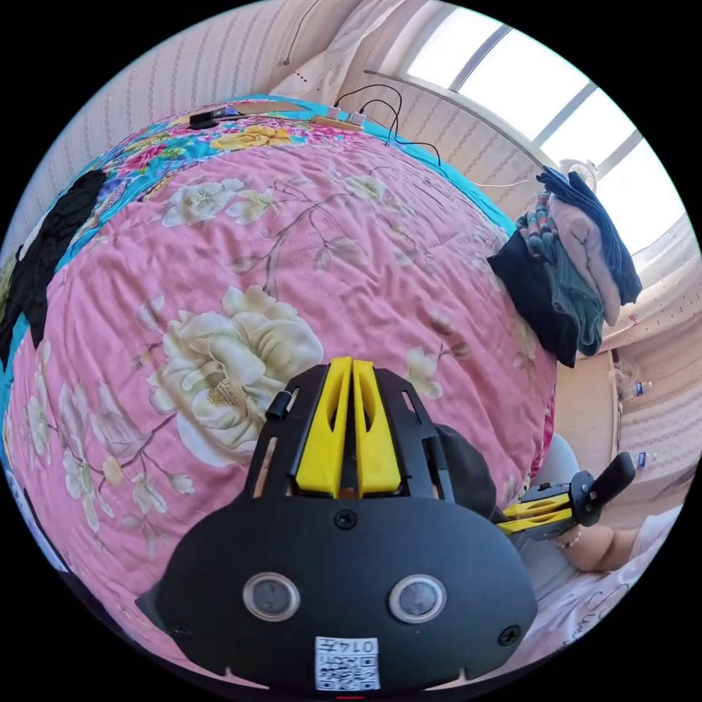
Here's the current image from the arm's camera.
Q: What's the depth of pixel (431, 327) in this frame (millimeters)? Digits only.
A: 234
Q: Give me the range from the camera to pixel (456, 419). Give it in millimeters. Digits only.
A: 206
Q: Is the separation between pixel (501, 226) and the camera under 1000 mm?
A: yes
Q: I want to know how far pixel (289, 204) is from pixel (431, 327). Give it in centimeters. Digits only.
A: 24.8
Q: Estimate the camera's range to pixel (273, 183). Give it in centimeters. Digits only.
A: 22.8
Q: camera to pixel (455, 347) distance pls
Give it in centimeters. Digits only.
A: 23.4
